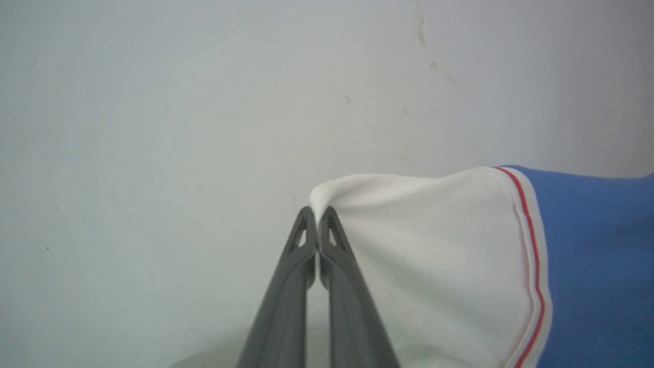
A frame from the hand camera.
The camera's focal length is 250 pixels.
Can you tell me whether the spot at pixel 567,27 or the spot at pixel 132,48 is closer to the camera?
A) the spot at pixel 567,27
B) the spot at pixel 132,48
B) the spot at pixel 132,48
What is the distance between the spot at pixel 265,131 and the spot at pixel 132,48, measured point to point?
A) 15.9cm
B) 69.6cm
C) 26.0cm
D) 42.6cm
C) 26.0cm
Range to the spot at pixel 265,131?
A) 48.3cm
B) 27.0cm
A) 48.3cm
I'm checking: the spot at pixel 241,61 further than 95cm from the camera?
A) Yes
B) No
B) No
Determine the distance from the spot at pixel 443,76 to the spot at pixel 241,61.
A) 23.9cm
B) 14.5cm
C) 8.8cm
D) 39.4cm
D) 39.4cm
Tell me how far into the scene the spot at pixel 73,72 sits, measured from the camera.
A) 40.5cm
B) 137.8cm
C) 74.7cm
A) 40.5cm
